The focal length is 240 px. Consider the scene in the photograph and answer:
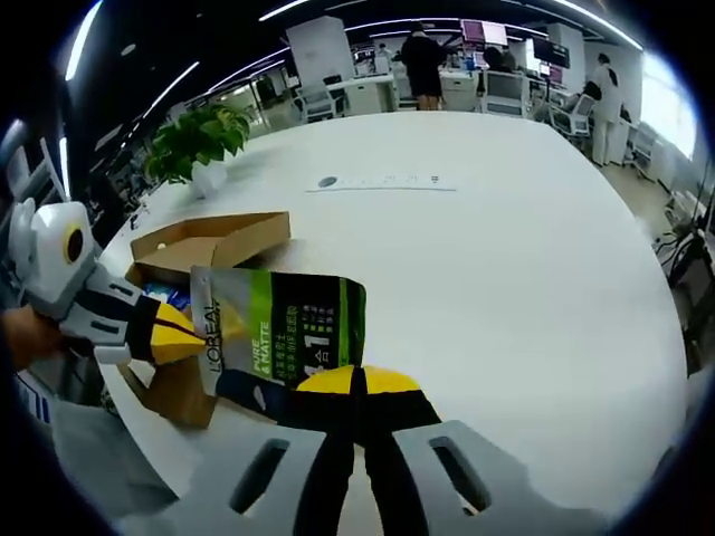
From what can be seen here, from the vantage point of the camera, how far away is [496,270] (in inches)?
9.45

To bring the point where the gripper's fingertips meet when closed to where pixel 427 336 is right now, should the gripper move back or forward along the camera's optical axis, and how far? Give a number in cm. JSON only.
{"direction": "forward", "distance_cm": 8.4}

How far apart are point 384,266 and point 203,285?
199 mm

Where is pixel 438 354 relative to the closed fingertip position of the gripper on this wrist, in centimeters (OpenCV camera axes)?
(6.3, 2.8, 6.9)

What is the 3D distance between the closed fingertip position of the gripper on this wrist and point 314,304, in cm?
4.9

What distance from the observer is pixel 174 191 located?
886 millimetres

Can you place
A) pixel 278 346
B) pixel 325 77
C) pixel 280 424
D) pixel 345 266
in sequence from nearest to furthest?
pixel 280 424, pixel 278 346, pixel 345 266, pixel 325 77

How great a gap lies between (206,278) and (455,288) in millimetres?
239

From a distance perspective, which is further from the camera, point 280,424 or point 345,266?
point 345,266

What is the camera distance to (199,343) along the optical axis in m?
0.145

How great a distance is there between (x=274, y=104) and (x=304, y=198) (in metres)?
5.807

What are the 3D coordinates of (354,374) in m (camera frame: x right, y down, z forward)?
(-0.002, 0.051, 0.099)

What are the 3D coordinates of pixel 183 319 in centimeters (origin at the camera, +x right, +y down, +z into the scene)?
(-14.2, 4.6, 14.9)

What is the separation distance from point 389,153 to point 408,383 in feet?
1.702

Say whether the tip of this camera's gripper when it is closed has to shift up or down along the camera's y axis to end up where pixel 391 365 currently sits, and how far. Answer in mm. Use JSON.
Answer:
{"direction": "down", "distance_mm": 39}

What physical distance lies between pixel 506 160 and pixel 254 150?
92.9 centimetres

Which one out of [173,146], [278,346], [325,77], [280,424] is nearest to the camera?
[280,424]

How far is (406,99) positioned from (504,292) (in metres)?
2.978

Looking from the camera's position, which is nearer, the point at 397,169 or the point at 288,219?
the point at 288,219

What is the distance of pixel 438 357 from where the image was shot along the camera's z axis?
0.639 ft

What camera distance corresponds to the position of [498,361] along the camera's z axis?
17.5 centimetres

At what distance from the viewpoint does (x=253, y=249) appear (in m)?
0.260

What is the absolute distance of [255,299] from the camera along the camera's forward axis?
0.486 ft

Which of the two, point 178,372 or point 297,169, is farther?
point 297,169

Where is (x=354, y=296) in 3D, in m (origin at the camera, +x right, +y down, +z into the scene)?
(-0.002, 0.019, 0.133)

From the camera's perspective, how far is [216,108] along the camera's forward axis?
0.484 meters

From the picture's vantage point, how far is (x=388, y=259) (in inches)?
11.36
